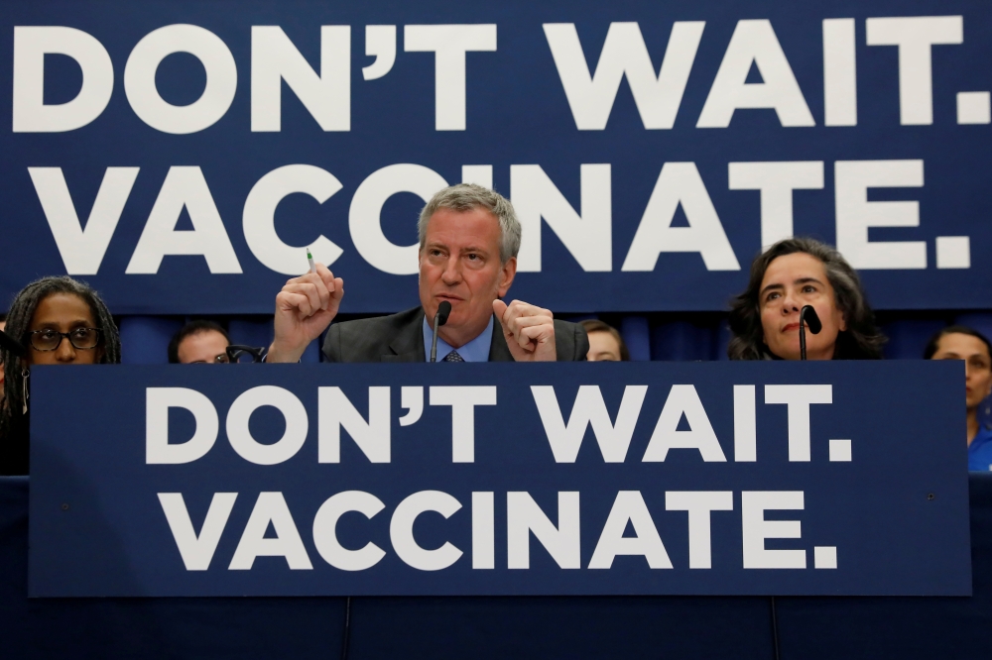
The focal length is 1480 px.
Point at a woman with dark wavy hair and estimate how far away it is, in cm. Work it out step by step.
Pixel: (795, 291)
Edges: (733, 299), (874, 317)
Span in pixels = sqrt((874 - 733)**2 + (317 - 299)**2) = 142 px
Physical span ~ 33.6 cm
Distance = focal length * physical span / span in pixels = 1480 * 33.6 / 142 = 350.2 cm
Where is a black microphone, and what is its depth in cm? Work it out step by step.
Pixel: (437, 324)
Edges: (431, 361), (445, 300)
Span in pixels = sqrt((445 - 431)**2 + (361 - 300)**2) = 63 px
Physical span ~ 12.5 cm
Distance = focal length * physical span / span in pixels = 1480 * 12.5 / 63 = 293.7 cm
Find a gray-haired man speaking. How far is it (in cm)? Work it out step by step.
Pixel: (444, 275)
Edges: (278, 323), (578, 326)
Span in pixels = sqrt((578 - 278)**2 + (326 - 323)**2) = 300 px
Physical span ~ 67.7 cm
Distance = focal length * physical span / span in pixels = 1480 * 67.7 / 300 = 334.0 cm
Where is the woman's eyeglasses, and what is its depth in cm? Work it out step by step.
Pixel: (58, 337)
Edges: (28, 340), (99, 338)
Span in pixels = sqrt((99 - 28)**2 + (340 - 338)**2) = 71 px
Physical span ~ 15.7 cm
Distance = focal length * physical span / span in pixels = 1480 * 15.7 / 71 = 327.3 cm
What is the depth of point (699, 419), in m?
2.46
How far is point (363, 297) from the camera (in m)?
4.36
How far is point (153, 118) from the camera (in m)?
4.38
